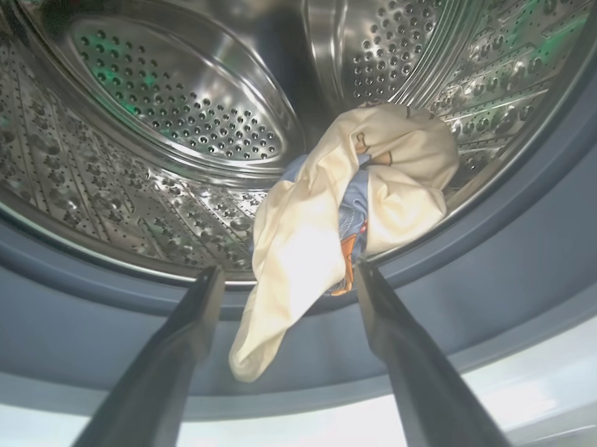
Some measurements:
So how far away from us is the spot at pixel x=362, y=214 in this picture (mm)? 189 millimetres, roughly.
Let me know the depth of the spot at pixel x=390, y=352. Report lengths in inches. Around 3.0 inches.
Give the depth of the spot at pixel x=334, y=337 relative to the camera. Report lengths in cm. Roughly 17.5 centimetres.
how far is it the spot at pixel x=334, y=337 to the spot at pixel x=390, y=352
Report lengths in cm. Around 10.5 centimetres.
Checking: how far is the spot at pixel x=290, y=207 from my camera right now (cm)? The spot at pixel x=290, y=207 sits about 19.6 centimetres away.
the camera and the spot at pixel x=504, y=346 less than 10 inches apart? Yes.
